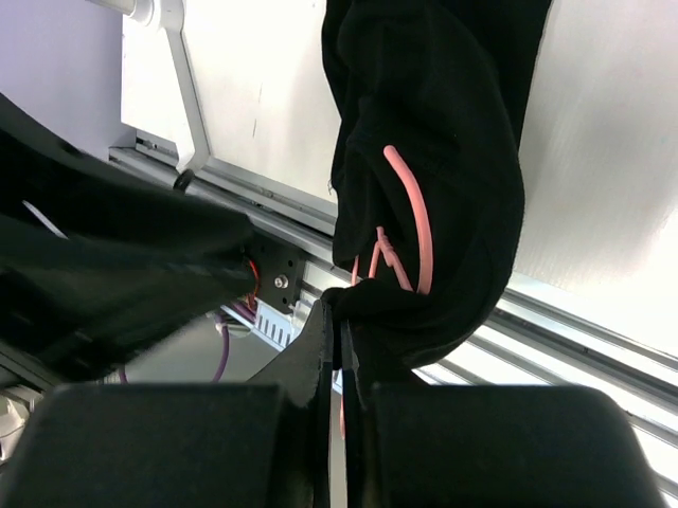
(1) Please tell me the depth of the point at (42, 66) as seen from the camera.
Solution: about 517 mm
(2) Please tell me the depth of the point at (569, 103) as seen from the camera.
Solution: about 243 mm
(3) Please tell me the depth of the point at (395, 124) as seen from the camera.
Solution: about 248 mm
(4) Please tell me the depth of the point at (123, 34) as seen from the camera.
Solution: about 540 mm
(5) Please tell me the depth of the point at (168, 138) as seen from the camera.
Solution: about 509 mm
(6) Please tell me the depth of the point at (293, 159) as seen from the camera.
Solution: about 386 mm
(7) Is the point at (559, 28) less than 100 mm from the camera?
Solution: nope
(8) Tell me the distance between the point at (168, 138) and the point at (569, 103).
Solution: about 443 mm
